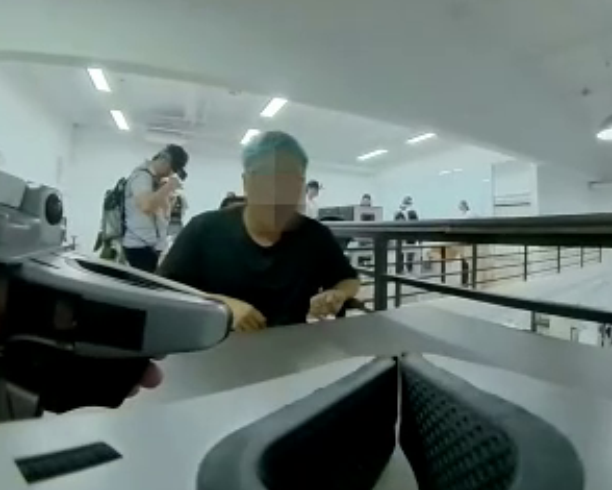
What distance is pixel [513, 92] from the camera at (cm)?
342.7 cm
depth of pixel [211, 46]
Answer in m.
2.377 m
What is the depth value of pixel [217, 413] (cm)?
40.2 cm
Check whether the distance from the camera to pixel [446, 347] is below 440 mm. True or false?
False
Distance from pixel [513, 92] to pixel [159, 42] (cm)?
430.4 cm
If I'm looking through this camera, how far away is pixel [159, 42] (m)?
2.235 m
